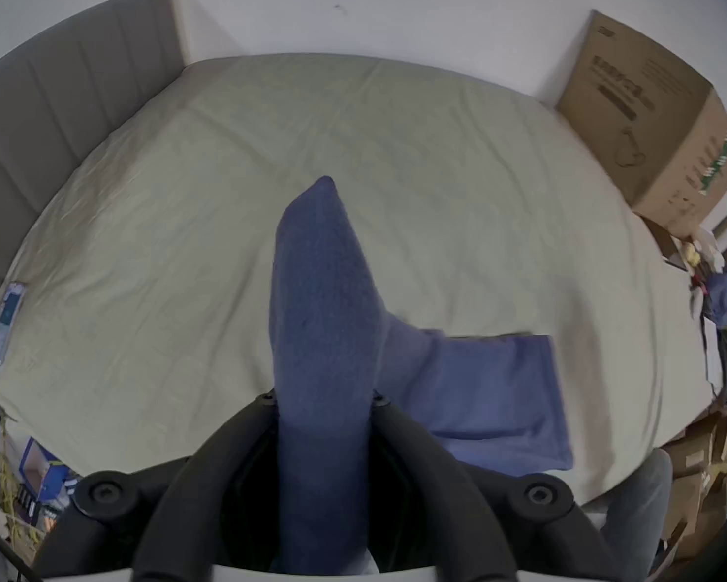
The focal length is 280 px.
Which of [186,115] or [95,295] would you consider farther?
[186,115]

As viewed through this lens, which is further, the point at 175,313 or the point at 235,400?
the point at 175,313

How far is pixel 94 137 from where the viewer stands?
15.05 inches

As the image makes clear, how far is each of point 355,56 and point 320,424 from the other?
1.051 metres

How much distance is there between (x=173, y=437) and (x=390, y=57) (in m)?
1.153

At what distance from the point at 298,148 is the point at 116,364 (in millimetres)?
433

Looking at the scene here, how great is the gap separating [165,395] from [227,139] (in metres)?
0.451

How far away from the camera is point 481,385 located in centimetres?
26.4

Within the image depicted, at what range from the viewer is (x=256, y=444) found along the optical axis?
7.0cm

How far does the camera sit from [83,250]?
28.4 centimetres

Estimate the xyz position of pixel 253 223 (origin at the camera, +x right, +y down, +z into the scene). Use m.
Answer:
(-0.147, -0.090, 0.348)

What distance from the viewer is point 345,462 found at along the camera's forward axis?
0.079m

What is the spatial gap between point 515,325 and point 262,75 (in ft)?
2.789

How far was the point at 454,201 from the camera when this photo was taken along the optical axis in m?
0.419

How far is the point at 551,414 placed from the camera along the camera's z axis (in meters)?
0.262

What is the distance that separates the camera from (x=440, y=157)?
471 millimetres

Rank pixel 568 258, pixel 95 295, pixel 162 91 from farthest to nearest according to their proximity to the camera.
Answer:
pixel 162 91 → pixel 568 258 → pixel 95 295

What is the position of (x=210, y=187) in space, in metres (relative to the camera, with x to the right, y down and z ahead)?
(-0.236, -0.159, 0.369)

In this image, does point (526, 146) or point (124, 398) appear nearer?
point (124, 398)

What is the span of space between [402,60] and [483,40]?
317 millimetres

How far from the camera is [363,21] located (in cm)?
63.6

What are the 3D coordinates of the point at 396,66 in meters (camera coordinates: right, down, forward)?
(0.136, -0.719, 0.707)

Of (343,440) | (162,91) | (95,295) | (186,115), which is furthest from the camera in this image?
(162,91)
